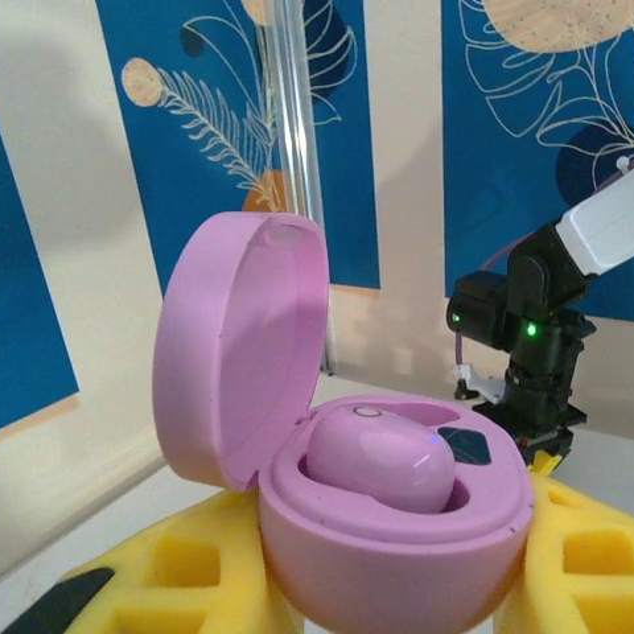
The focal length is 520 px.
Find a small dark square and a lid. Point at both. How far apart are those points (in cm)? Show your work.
Small dark square: pixel (470, 448), depth: about 8.3 cm
Lid: pixel (245, 313), depth: about 8.4 cm
Gap across the image: about 4.2 cm
Depth gap = 8.4 - 8.3 = 0.1 cm
Total distance = sqrt(gap across the image^2 + depth gap^2) = sqrt(4.2^2 + 0.1^2) = 4.2 cm
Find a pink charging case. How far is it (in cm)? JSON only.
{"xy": [361, 564], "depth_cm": 5.8}
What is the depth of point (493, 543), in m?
0.061
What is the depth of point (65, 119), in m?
0.510
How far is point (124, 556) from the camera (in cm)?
6.4
